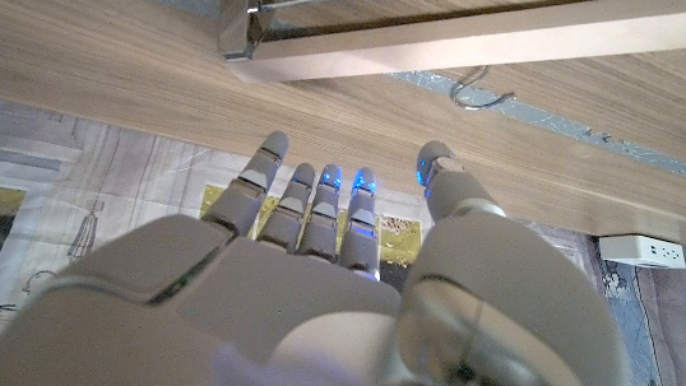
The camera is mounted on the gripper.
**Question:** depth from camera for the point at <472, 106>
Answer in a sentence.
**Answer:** The camera is separated from the point at <472, 106> by 243mm.

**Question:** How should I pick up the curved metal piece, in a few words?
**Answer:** Pinch it gently between finger and thumb.

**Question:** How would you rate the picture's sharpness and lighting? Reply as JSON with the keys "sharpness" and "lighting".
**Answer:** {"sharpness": "somewhat soft and grainy", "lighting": "indoor, bright enough to see the main objects"}

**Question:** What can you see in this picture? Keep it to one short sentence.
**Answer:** A grey robotic hand, wood-grain boards, a curved metal hook, a patterned cloth and a white power outlet unit.

